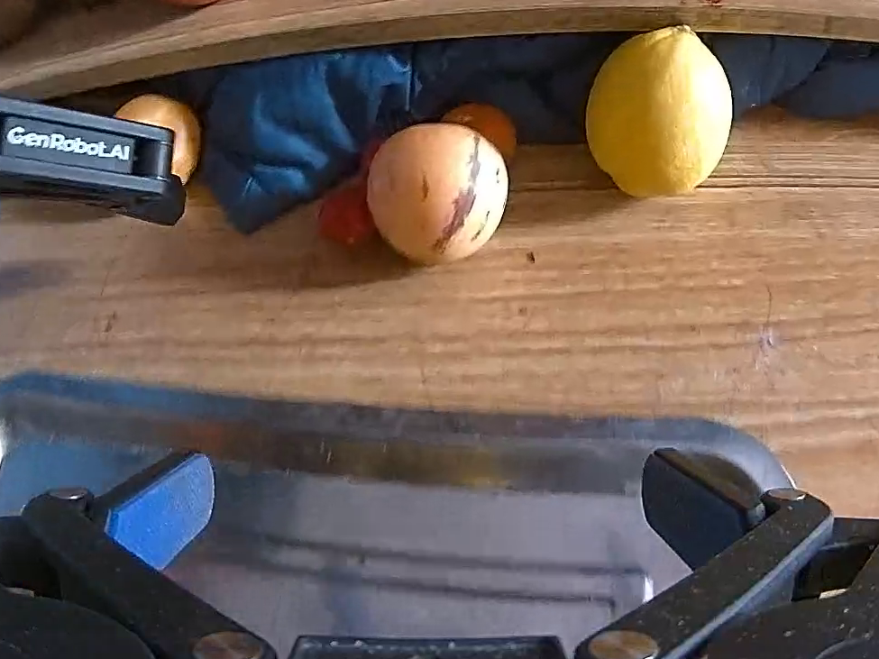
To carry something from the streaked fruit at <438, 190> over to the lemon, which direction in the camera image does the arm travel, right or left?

Right

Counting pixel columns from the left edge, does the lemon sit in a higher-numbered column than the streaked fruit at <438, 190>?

Yes

